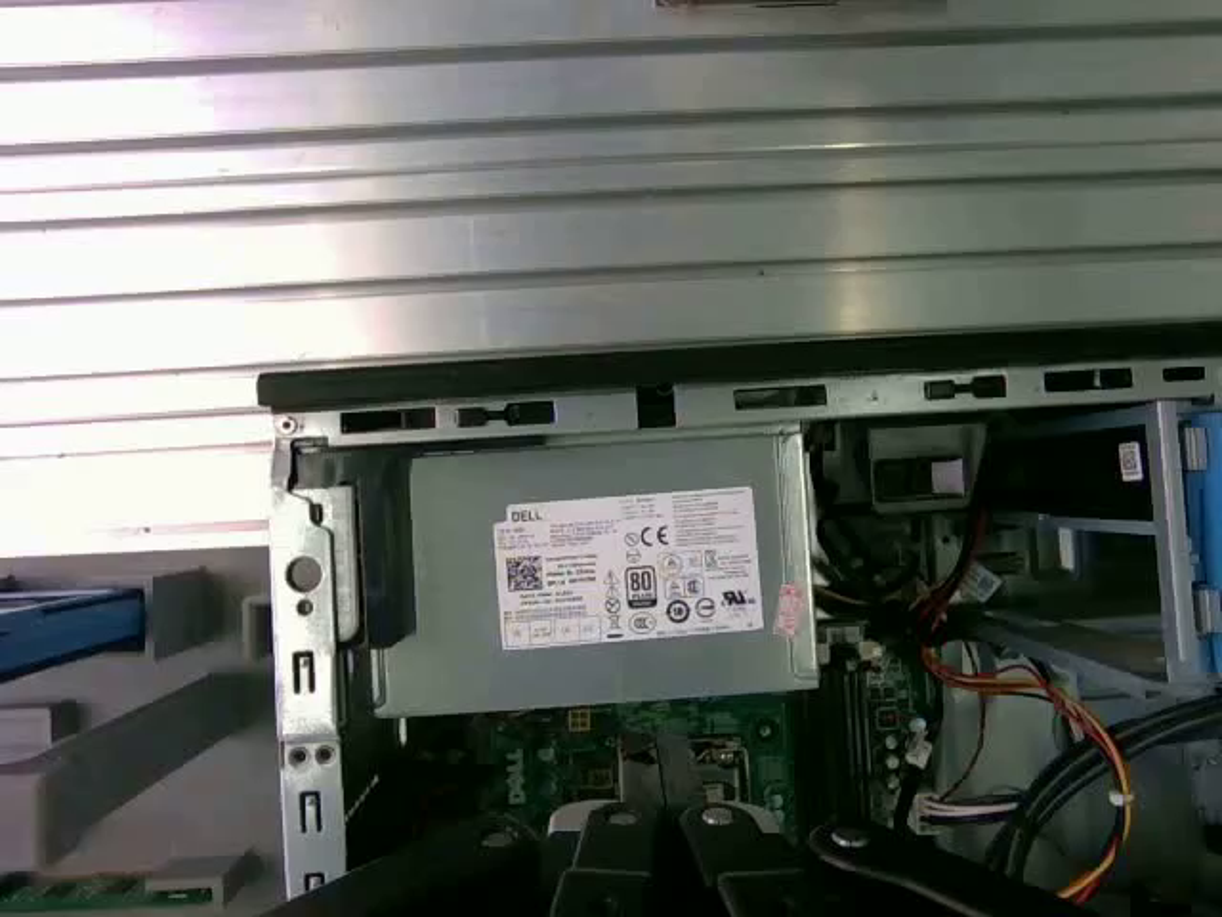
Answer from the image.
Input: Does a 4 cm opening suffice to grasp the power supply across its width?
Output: No.
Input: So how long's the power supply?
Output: 11.6 cm.
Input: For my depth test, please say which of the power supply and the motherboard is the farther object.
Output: The motherboard.
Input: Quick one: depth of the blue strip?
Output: 28.9 cm.
